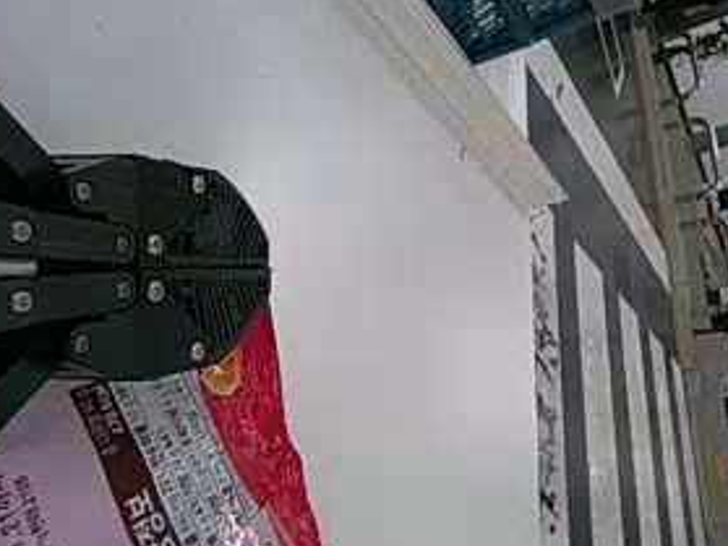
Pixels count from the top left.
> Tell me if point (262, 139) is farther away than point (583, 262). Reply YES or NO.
NO
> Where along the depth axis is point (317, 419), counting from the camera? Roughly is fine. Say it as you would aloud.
twenty-eight centimetres
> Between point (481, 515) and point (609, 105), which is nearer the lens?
point (481, 515)
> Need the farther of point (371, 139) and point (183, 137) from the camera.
point (371, 139)
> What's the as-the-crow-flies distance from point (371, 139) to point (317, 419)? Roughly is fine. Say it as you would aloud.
eighteen centimetres
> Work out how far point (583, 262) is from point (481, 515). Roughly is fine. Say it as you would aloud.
three hundred twenty centimetres
